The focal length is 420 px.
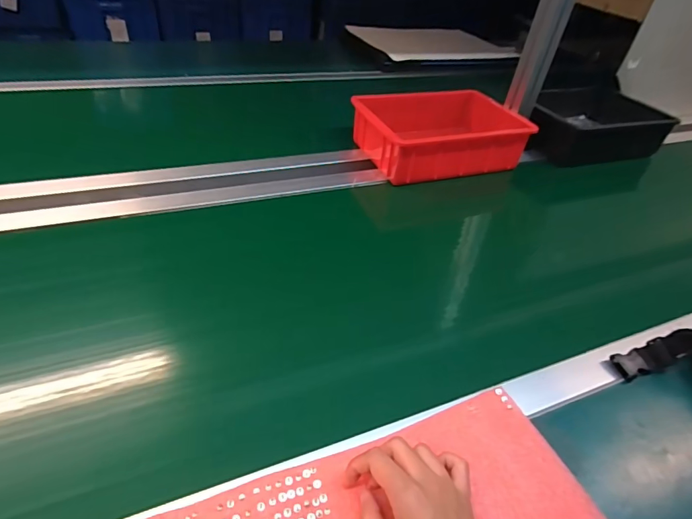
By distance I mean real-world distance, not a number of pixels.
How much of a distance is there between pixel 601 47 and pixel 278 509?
185.7 centimetres

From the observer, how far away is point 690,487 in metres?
0.368

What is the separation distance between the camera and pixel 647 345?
467mm

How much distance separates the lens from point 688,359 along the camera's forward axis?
0.453 metres

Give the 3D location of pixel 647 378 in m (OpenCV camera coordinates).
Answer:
(0.334, 0.132, 0.460)

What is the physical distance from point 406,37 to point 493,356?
3.843 ft

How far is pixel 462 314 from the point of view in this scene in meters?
1.473

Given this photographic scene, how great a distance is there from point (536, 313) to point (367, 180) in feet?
3.462

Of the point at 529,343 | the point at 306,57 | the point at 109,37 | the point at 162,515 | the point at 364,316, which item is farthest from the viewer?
the point at 306,57

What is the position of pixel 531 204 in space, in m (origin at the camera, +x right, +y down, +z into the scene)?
(0.570, -0.170, 1.277)

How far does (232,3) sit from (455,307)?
201.6 centimetres

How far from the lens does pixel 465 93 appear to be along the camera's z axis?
0.860 m

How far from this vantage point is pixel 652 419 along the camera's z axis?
41.4 cm

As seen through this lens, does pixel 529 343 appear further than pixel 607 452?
Yes

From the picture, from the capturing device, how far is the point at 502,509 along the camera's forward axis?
33.0cm

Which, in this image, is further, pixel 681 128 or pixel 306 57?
pixel 306 57

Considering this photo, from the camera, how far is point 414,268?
988 mm

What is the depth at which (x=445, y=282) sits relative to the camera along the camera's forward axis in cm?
106.8

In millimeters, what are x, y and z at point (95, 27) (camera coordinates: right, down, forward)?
(-1230, -1137, 2043)

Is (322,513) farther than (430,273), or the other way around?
(430,273)

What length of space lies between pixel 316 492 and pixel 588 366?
33.0 cm

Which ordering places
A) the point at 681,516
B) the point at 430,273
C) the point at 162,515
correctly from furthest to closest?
the point at 430,273 → the point at 681,516 → the point at 162,515

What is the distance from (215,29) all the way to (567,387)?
8.020 ft
